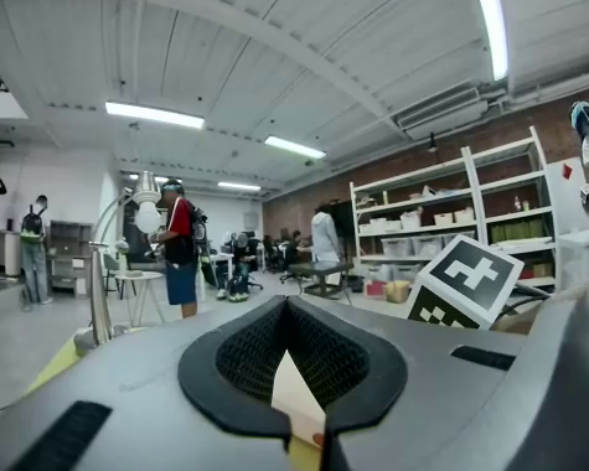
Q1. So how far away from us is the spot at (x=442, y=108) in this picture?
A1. 188.2 cm

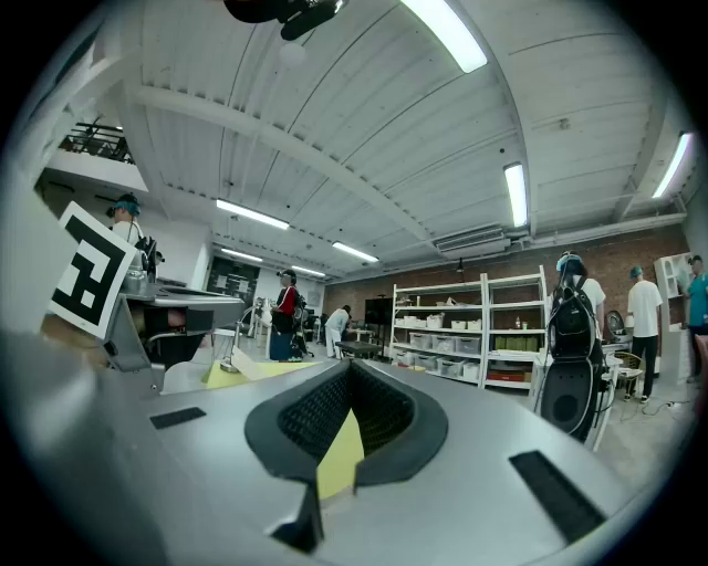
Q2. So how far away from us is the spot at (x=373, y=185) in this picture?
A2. 210.7 cm

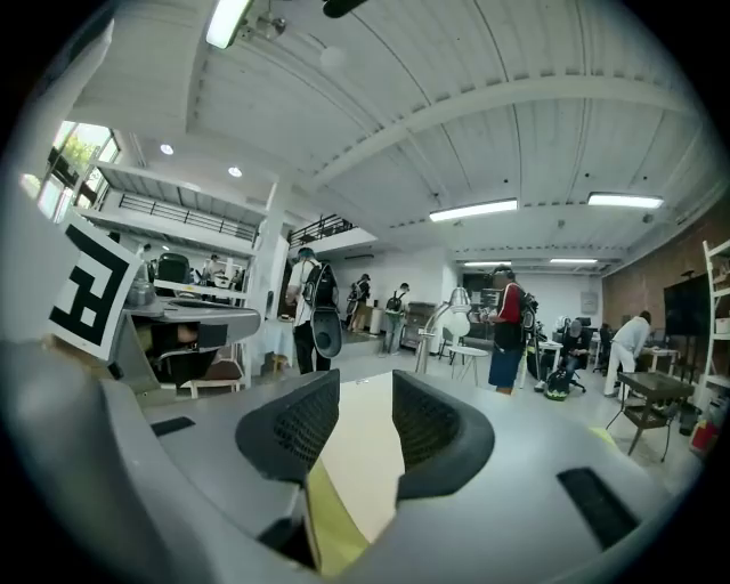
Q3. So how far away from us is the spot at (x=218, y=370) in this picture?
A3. 99.7 cm

